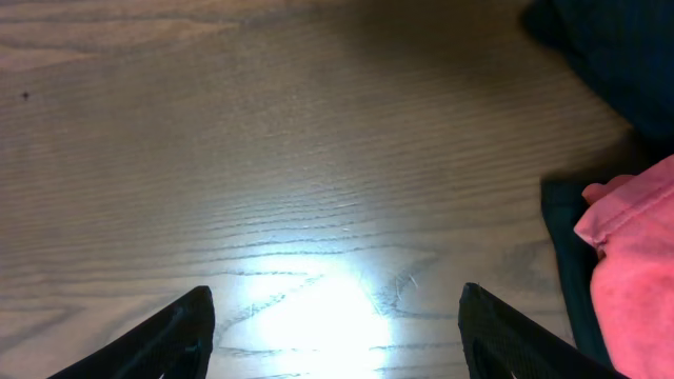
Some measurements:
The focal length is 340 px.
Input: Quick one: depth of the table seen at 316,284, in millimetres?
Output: It's about 252 millimetres away.
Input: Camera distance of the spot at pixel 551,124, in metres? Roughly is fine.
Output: Roughly 0.23 metres from the viewpoint.
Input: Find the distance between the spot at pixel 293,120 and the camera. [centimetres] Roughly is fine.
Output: 23 centimetres or so.
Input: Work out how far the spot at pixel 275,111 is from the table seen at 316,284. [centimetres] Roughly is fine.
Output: Somewhere around 13 centimetres.
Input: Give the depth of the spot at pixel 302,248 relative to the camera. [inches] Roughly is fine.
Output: About 10 inches from the camera.
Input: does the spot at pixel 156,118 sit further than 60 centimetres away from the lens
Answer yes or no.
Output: no
